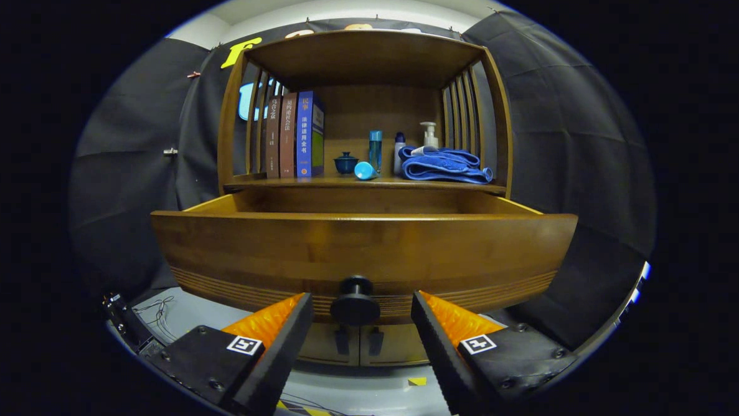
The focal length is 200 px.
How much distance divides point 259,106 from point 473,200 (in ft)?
1.879

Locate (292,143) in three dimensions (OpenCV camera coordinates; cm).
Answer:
(-19.6, -19.1, 47.3)

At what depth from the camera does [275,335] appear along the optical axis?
0.076 m

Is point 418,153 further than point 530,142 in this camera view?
No

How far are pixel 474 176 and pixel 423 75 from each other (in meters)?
0.417

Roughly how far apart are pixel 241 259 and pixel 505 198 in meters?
0.400

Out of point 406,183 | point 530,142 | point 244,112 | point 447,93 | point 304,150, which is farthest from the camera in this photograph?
point 244,112

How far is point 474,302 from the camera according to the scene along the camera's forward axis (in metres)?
0.166

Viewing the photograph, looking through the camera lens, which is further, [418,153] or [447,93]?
[447,93]

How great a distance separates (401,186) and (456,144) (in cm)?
33.6

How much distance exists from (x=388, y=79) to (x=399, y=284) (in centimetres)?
67.4

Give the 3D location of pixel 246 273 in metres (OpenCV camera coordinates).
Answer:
(-0.112, 0.068, 0.153)

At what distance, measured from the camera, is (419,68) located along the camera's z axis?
438mm

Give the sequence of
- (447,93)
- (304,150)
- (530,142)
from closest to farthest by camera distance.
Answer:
(304,150) < (447,93) < (530,142)

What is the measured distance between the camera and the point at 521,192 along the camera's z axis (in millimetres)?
740

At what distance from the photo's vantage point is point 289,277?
0.503ft

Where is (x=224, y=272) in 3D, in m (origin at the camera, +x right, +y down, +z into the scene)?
(-0.142, 0.071, 0.153)

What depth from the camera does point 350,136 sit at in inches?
24.69

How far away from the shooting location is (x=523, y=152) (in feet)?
2.310

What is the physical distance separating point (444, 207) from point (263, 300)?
0.377 m

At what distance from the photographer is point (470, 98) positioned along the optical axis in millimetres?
407

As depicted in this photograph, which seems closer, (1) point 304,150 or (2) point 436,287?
(2) point 436,287

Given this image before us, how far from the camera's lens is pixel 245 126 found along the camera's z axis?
0.875m
